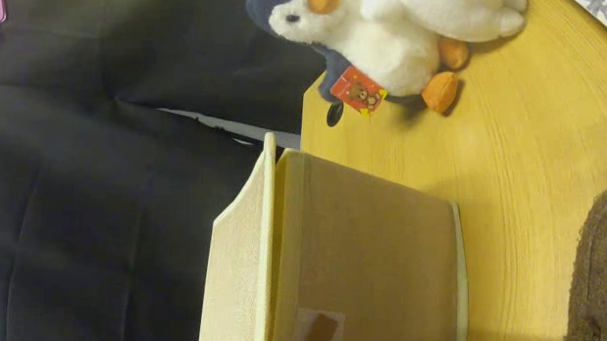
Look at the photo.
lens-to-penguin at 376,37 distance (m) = 0.280
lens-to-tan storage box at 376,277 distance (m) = 0.185
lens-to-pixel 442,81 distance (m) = 0.299
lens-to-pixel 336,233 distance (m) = 0.184
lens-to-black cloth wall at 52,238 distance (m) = 0.690
